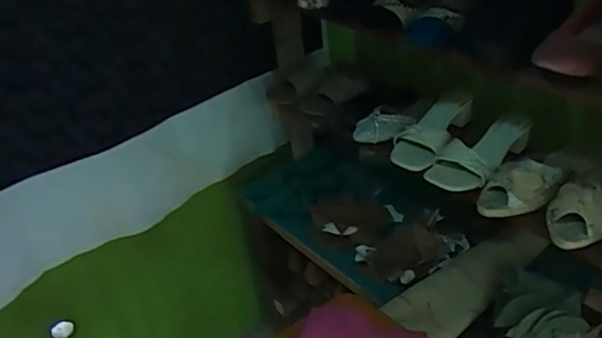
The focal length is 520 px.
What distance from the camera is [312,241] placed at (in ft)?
3.825

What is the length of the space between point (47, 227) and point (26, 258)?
8.3 cm

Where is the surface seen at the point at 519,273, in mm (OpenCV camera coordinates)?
(382, 184, 904)

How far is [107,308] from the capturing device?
1288mm

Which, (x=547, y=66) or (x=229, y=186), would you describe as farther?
(x=229, y=186)

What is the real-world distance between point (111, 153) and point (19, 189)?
189 mm

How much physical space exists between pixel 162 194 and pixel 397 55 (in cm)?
61.2

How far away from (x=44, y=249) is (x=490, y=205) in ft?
2.981

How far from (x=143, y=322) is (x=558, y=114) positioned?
3.589ft

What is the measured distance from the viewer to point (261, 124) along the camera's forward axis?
1.227 m

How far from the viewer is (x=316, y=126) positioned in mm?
1297

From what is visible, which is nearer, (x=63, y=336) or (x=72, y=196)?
(x=72, y=196)

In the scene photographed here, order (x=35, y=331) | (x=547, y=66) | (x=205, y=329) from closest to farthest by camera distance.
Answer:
(x=547, y=66) < (x=35, y=331) < (x=205, y=329)

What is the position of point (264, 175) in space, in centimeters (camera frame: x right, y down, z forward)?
(-9.1, 1.5, 127.2)

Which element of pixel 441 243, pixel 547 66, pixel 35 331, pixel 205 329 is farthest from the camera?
pixel 205 329

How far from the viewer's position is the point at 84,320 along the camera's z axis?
4.172ft

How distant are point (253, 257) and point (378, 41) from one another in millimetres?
623

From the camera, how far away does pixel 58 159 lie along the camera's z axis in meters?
1.034

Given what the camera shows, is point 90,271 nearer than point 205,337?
Yes

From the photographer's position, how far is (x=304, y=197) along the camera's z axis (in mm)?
1222

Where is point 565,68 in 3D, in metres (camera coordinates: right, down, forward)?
(0.325, -0.124, 0.635)

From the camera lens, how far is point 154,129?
109.8 centimetres

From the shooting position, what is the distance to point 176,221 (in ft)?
4.011
